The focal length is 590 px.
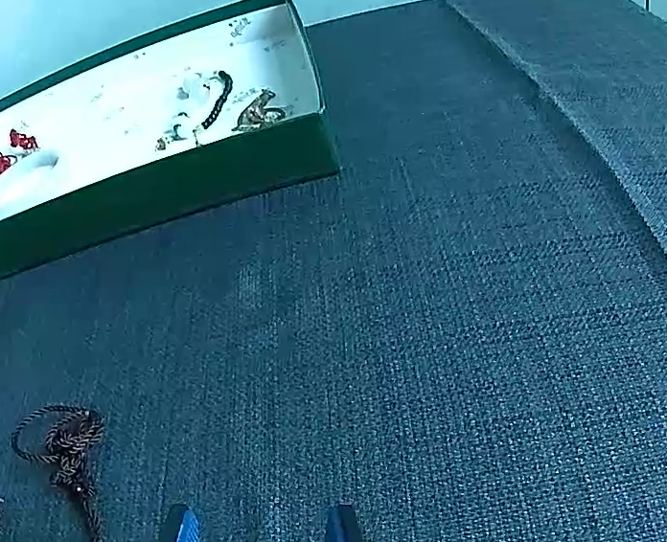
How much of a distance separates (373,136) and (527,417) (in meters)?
0.176

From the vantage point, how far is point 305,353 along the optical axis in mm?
210

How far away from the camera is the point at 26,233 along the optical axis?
0.274 metres

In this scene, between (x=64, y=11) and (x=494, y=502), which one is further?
(x=64, y=11)

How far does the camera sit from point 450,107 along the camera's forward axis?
30.8cm

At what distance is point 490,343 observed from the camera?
0.198 metres

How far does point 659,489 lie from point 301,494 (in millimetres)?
111

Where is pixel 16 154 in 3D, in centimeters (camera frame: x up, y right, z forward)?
(9.6, -23.1, 39.1)

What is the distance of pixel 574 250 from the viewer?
0.221m

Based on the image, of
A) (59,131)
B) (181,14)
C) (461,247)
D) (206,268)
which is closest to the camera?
(461,247)

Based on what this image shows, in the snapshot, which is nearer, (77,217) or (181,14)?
(77,217)

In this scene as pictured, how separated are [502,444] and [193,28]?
378mm

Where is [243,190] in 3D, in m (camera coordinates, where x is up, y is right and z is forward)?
(0.040, -0.042, 0.281)

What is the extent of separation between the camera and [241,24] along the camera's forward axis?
420mm

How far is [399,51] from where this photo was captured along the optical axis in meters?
0.372

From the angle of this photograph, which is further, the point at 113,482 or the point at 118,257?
the point at 118,257

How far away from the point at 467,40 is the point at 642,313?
0.793 feet

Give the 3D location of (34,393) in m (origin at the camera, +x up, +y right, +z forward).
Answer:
(-0.049, -0.127, 0.225)

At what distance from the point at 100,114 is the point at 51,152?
5.3 cm

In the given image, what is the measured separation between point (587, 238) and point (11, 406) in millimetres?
252

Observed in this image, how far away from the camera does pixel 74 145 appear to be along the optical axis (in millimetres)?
384

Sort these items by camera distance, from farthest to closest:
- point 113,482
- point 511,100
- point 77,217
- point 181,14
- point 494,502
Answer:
point 181,14 > point 511,100 > point 77,217 > point 113,482 > point 494,502

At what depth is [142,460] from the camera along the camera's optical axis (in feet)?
0.625
